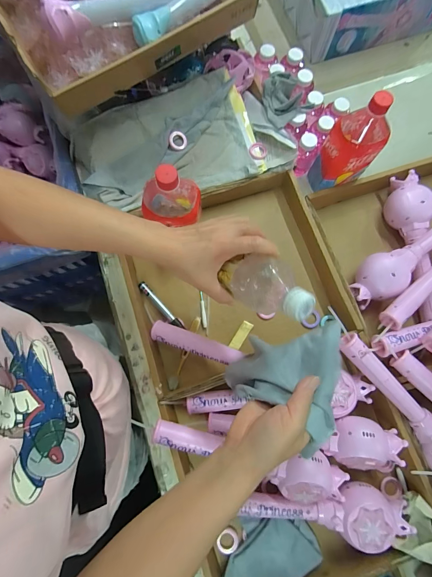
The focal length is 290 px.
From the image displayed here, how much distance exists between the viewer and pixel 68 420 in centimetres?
26.4

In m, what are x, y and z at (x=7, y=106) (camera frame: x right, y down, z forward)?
(-0.571, -0.497, 0.798)

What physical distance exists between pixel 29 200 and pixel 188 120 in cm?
41.8

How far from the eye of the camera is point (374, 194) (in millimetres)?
640

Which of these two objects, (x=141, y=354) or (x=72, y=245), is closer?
(x=72, y=245)

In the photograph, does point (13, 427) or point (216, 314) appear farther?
point (216, 314)

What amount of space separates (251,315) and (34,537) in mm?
445

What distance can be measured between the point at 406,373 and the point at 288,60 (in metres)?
0.66

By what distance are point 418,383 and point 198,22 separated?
0.68 metres

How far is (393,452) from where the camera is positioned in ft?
1.53

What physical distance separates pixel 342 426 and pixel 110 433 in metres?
0.36

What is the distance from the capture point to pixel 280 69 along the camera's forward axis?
1.962 feet

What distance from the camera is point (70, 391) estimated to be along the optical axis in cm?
28.5

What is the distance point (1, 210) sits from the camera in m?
0.29

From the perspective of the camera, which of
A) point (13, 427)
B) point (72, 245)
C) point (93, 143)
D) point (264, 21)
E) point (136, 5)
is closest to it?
point (13, 427)

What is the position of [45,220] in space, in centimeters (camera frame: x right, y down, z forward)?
(-18.3, -7.3, 31.2)

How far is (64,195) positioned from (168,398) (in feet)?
1.13

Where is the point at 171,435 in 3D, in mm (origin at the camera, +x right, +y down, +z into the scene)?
(-69, 226, 452)

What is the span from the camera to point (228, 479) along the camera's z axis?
0.28 metres

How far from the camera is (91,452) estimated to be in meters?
0.34

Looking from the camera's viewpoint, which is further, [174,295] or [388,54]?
[388,54]

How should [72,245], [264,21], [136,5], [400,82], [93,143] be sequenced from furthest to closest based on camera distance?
1. [264,21]
2. [400,82]
3. [93,143]
4. [136,5]
5. [72,245]

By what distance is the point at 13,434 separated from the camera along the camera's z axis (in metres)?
0.21
